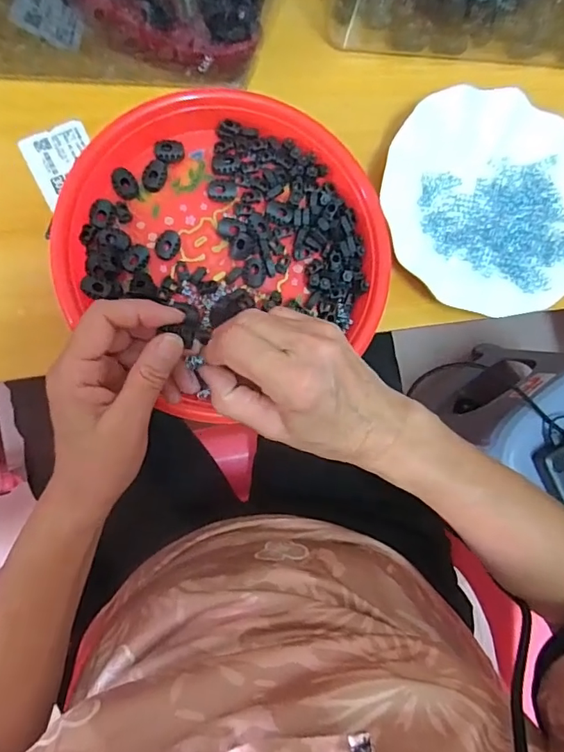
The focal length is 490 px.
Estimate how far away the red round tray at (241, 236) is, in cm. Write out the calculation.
Opposite edges: (49, 232), (389, 234)
Real span: about 25.6 cm
Span in pixels = sqrt((389 - 49)^2 + (234 - 232)^2) = 340 px
Depth = focal length * real span / span in pixels = 490 * 25.6 / 340 = 36.9 cm
